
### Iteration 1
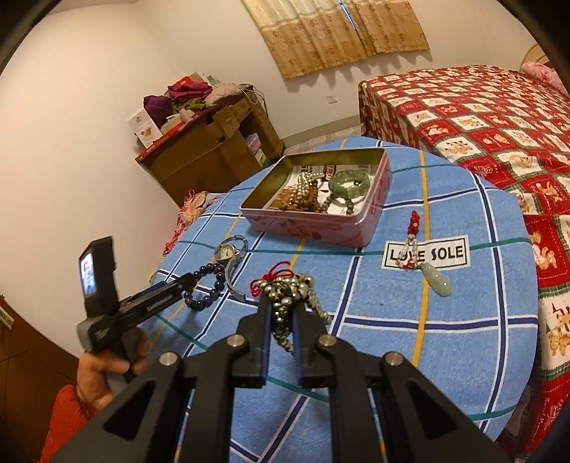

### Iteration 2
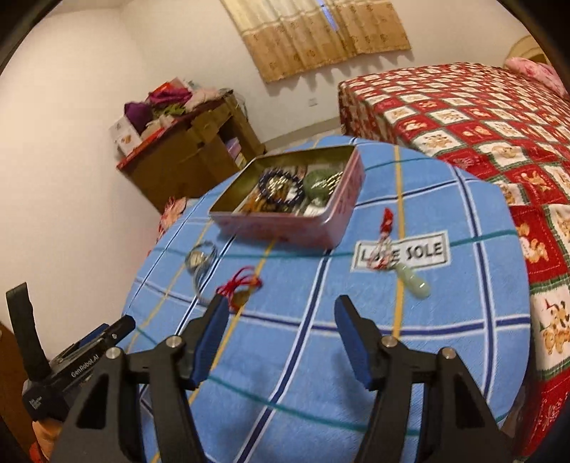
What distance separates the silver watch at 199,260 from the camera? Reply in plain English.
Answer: 30.7 centimeters, roughly.
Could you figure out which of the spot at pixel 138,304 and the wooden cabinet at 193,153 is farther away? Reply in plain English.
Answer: The wooden cabinet at 193,153, I'd say.
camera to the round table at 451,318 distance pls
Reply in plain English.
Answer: It's 12.0 centimeters away.
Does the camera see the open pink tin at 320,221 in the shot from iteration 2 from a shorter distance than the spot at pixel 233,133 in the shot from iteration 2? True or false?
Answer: true
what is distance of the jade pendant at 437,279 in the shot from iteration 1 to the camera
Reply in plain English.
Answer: Roughly 16.3 centimeters.
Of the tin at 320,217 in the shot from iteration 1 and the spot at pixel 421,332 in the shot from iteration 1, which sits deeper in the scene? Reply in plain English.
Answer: The tin at 320,217 in the shot from iteration 1 lies farther out.
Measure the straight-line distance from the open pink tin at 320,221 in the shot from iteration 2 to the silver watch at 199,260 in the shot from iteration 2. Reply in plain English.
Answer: Roughly 19.1 centimeters.
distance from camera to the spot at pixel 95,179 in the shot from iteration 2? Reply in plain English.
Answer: Looks like 94.0 centimeters.
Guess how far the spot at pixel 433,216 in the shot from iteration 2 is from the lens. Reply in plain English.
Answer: 18.1 centimeters, roughly.
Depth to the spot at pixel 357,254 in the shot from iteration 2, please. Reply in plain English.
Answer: Looks like 21.1 centimeters.
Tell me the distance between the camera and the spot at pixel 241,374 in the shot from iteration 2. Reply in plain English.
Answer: Close to 17.4 centimeters.
